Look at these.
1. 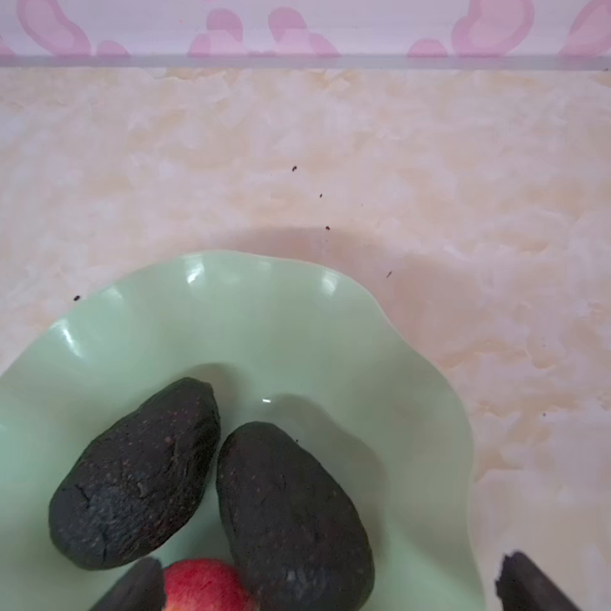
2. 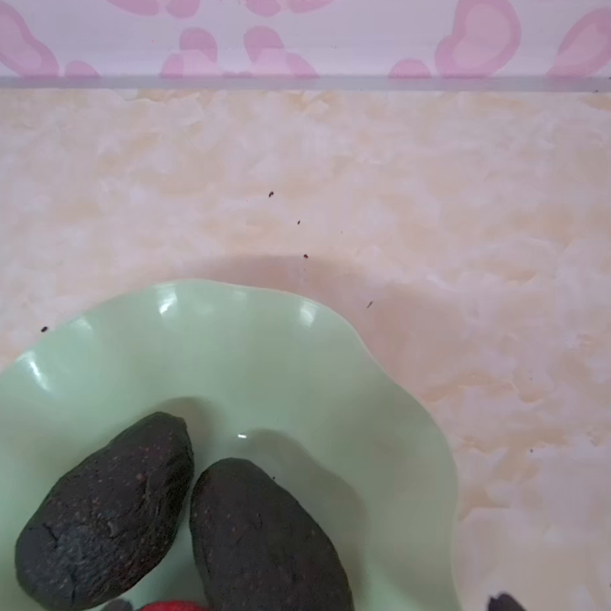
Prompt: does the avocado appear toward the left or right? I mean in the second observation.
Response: left

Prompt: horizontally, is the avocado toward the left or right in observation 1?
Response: left

